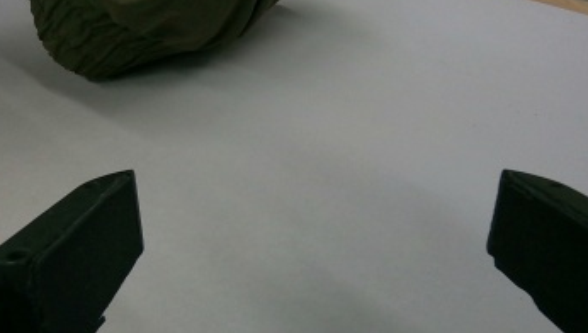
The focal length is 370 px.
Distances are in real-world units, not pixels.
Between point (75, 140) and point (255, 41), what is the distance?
4.96 inches

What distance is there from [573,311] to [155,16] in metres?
0.174

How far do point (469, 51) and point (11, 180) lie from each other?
0.903 feet

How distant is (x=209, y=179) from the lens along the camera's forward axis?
0.536 ft

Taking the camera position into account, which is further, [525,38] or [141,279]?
[525,38]

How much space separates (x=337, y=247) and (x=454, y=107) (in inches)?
4.65

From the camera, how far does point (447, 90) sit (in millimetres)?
222

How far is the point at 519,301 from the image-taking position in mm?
139

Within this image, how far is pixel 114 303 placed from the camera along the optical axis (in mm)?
124

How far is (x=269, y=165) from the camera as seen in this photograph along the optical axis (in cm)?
17.1

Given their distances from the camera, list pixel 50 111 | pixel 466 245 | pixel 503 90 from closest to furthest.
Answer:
pixel 466 245
pixel 50 111
pixel 503 90

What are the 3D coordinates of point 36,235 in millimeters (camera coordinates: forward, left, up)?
(62, 44, -12)

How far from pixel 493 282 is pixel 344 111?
0.106 metres

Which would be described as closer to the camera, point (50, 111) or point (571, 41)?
point (50, 111)

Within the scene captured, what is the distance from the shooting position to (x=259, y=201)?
158 mm

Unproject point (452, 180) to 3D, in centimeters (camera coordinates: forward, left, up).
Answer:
(17.5, -7.4, -0.7)

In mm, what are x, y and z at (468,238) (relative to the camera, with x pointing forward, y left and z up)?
(155, -71, -30)

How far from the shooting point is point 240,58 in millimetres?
227

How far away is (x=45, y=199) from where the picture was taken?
14.9cm

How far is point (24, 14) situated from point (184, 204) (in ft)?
0.663

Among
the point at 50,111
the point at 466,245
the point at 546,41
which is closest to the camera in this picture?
the point at 466,245

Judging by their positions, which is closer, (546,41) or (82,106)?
(82,106)

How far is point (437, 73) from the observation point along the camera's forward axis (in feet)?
0.763
